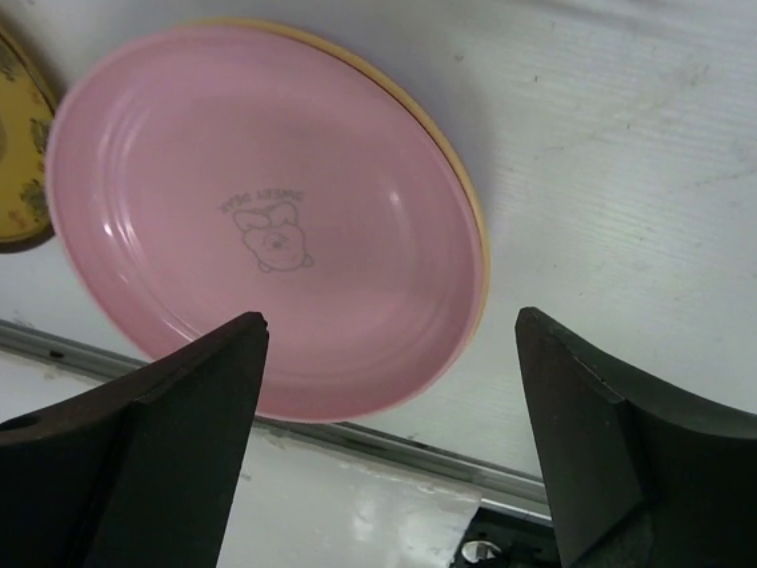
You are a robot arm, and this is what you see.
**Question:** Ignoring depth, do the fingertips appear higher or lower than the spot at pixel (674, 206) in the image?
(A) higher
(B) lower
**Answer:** (B)

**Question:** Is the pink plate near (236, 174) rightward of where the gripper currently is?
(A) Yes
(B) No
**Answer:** (B)

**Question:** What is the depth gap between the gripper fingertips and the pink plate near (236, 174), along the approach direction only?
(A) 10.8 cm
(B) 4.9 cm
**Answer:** (A)

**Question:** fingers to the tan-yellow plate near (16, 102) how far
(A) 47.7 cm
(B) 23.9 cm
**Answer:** (B)

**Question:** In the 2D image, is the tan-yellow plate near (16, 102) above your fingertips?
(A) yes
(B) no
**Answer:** (A)

